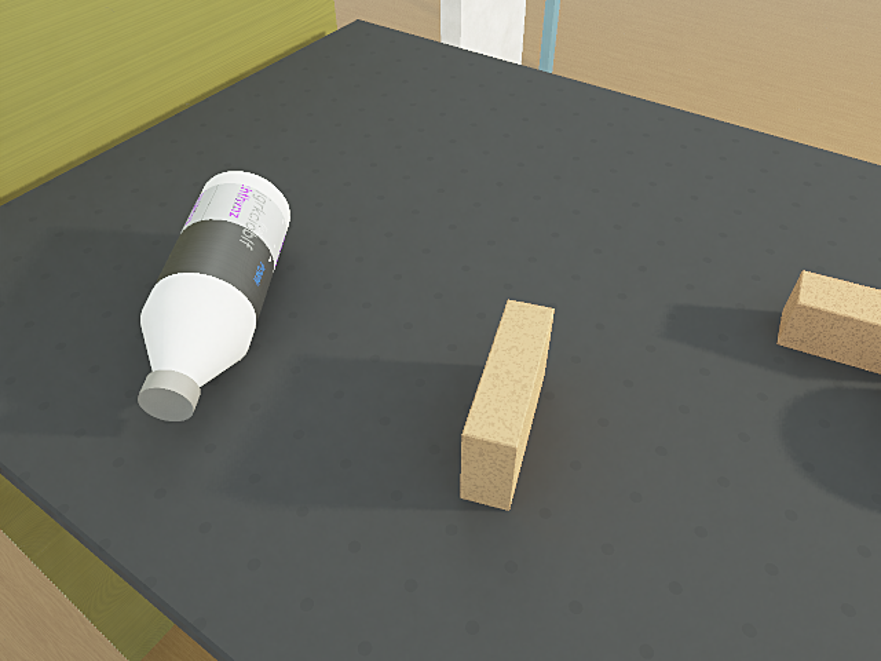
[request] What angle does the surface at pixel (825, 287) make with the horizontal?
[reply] 0°
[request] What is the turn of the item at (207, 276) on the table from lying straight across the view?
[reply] 88°
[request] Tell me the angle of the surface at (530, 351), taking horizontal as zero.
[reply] 0°
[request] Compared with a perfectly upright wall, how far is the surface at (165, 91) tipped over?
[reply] 0°
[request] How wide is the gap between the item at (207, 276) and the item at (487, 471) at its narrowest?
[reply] 149 millimeters
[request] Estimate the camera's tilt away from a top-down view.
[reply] 44°
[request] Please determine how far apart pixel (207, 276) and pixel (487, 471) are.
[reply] 202 millimeters
